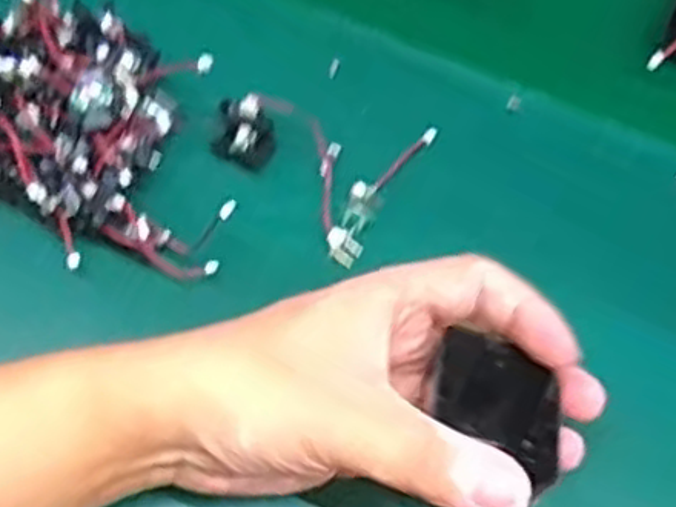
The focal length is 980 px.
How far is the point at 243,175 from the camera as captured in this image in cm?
43.1

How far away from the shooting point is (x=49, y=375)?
0.330 m

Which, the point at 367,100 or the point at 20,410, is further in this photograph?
the point at 367,100

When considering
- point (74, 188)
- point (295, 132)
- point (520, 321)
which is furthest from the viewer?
point (295, 132)

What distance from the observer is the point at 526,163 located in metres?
0.456

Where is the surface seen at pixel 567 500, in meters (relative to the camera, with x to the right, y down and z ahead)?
(0.092, 0.100, 0.396)

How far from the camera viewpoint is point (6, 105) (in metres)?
0.398

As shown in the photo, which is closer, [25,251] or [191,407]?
[191,407]

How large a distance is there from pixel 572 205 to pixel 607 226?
0.060 ft

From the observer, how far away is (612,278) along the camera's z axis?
0.441 meters

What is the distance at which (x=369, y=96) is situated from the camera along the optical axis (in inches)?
18.03

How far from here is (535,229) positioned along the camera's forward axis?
0.446m

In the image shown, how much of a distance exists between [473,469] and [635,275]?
17.7 centimetres

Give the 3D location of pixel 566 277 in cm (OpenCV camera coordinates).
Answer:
(10.1, 1.1, 44.0)

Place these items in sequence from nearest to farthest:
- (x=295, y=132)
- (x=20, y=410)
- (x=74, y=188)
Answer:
1. (x=20, y=410)
2. (x=74, y=188)
3. (x=295, y=132)

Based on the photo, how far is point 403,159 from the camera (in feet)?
1.468

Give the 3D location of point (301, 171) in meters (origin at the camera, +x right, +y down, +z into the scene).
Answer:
(-0.016, -0.036, 0.434)

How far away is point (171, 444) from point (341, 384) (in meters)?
0.062

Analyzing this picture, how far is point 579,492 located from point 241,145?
0.205m

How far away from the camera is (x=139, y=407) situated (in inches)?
12.88

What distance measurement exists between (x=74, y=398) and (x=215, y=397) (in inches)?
1.90

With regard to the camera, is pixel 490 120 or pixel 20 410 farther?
pixel 490 120

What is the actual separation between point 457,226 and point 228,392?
15.7 cm
